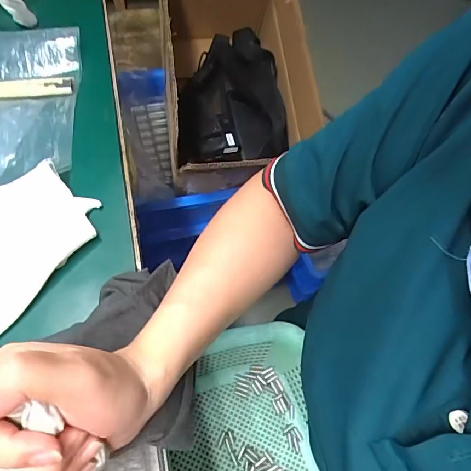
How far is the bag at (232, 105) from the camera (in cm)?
66.8
